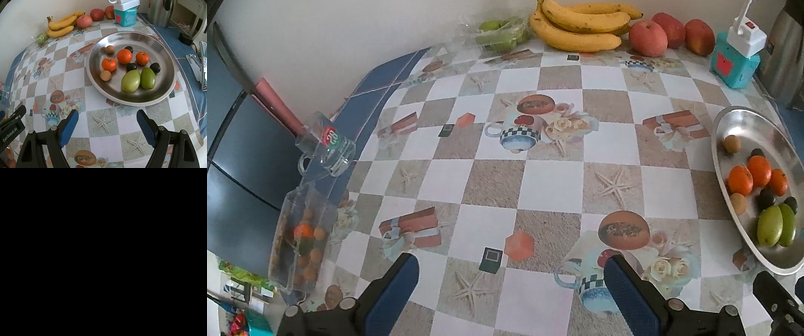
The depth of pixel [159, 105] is 17 centimeters.
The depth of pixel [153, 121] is 7 centimeters.
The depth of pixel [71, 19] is 31 centimeters.
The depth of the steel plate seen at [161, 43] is 20 centimeters.
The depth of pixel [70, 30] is 34 centimeters.
